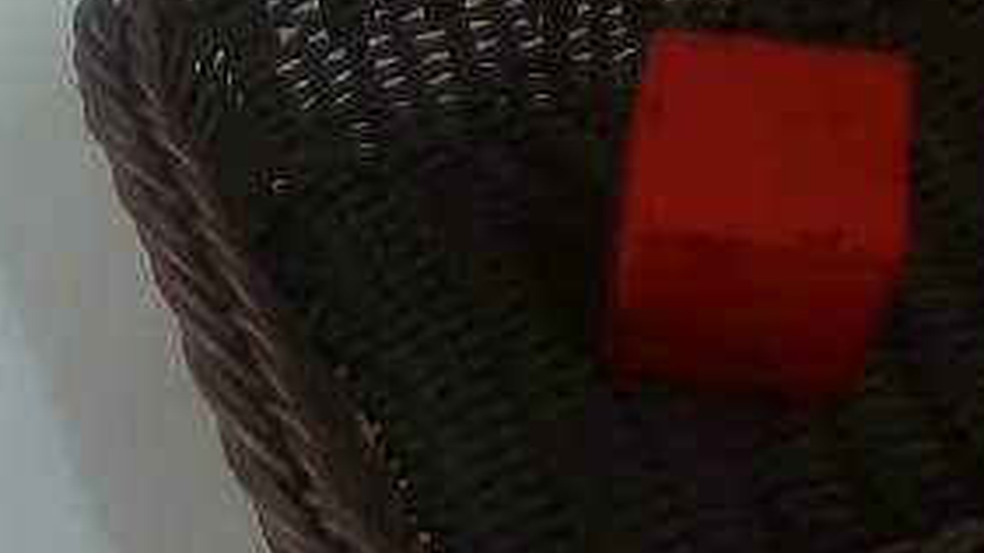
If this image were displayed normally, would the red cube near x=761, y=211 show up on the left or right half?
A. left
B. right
B.

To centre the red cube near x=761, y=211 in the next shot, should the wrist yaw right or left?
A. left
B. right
B.

